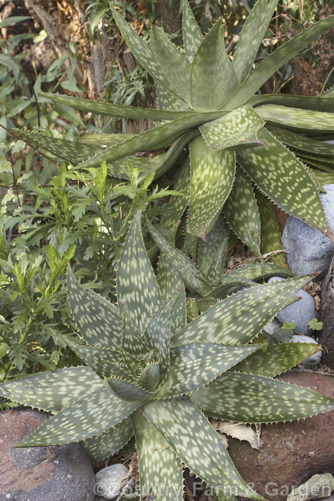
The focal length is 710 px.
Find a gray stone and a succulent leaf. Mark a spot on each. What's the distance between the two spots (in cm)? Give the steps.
Gray stone: pixel (300, 312), depth ≈ 121.4 cm
Succulent leaf: pixel (114, 109), depth ≈ 126.6 cm
Offset in the image plane ≈ 48.0 cm
Depth offset = 126.6 − 121.4 = 5.2 cm
Straight-line distance = √(offset in the image plane² + depth offset²) = √(48.0² + 5.2²) = 48.3 cm
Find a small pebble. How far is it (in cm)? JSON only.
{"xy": [312, 357], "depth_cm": 117.6}
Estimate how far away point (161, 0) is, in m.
1.484
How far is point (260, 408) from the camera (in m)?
1.045
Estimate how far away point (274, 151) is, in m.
1.237
